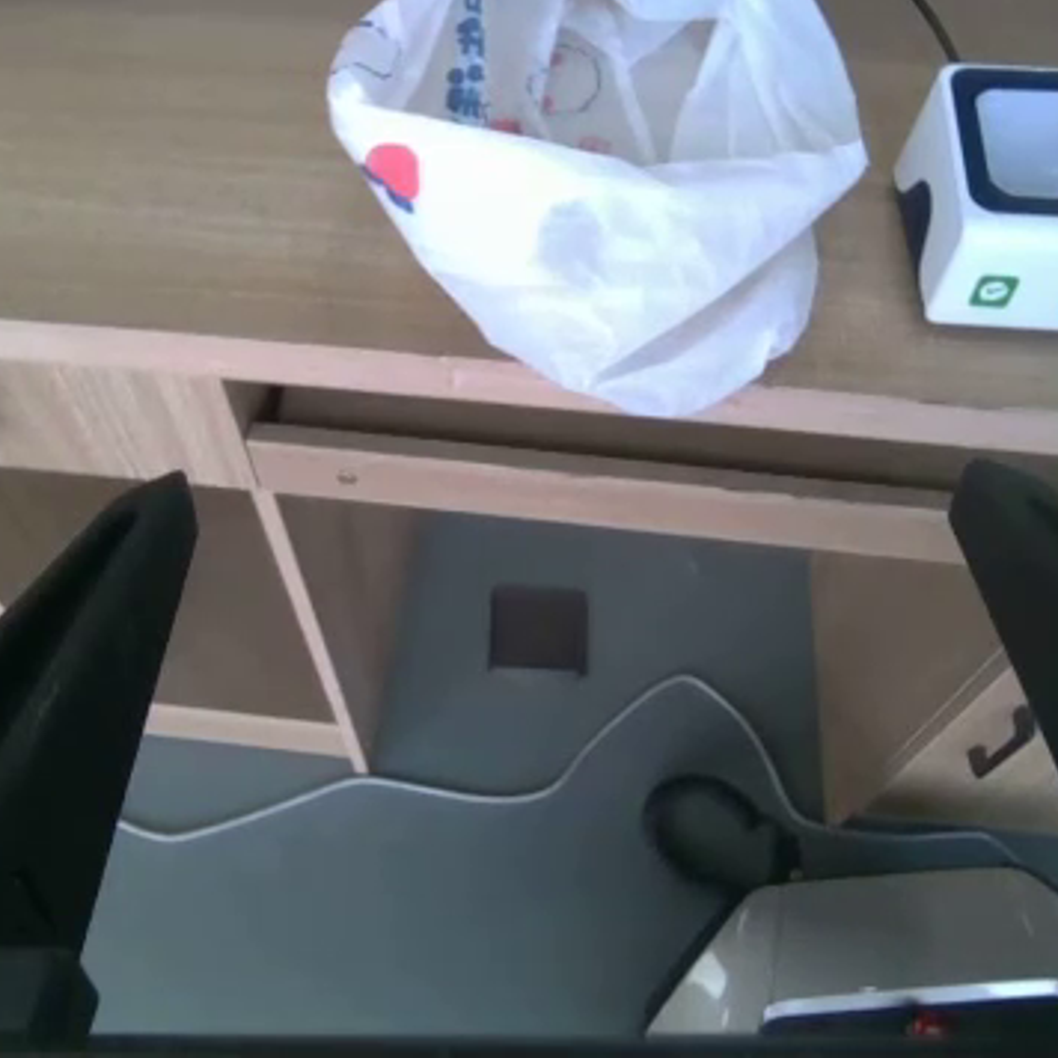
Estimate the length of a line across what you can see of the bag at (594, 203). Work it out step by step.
Actual span ≈ 20.8 cm
Edge pixels: (381, 203), (833, 203)
Span in pixels = 833 - 381 = 452 px
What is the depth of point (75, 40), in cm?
59.1
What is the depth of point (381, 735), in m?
1.090
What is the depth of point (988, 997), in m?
0.739
